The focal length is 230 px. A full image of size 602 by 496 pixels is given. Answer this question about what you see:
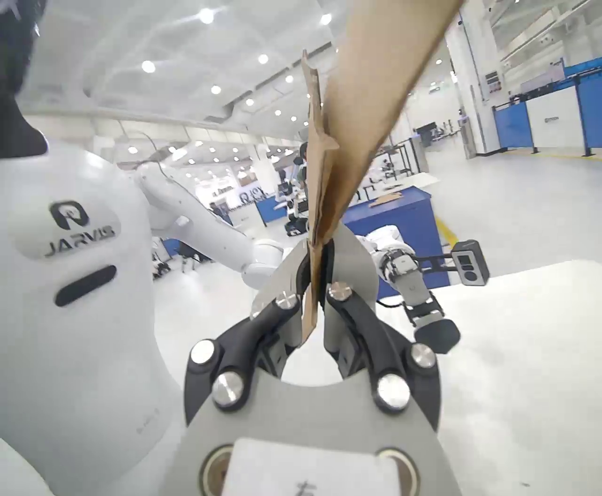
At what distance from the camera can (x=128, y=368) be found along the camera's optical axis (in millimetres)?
279

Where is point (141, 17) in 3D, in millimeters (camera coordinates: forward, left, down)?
(2570, 2203, -2795)

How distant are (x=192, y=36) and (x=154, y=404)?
15.310ft

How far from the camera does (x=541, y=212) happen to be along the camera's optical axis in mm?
2212

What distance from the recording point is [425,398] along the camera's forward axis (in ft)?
0.198

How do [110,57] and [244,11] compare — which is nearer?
[110,57]

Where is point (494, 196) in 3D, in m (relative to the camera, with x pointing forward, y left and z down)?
(2.990, -2.462, -0.517)

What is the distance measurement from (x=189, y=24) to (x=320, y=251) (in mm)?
4588

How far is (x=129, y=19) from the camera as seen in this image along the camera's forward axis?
2.495 metres

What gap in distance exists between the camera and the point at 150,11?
2.572m

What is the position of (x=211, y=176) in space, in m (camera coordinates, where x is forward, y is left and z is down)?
(5.724, 2.545, -1.506)

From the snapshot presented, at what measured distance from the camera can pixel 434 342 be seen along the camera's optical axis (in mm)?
324

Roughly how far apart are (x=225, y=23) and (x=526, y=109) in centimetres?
534.2

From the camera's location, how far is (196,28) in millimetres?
3142

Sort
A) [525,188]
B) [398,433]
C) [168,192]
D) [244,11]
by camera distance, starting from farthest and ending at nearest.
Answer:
[244,11]
[525,188]
[168,192]
[398,433]

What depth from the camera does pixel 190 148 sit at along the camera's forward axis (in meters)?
5.350

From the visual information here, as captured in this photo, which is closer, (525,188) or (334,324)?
(334,324)

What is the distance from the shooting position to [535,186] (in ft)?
9.180

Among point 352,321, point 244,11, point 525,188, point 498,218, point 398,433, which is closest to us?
point 398,433

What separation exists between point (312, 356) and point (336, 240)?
1.795 feet

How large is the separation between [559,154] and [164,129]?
7355 millimetres

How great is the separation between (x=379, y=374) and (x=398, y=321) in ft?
2.050

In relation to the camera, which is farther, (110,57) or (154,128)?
(154,128)
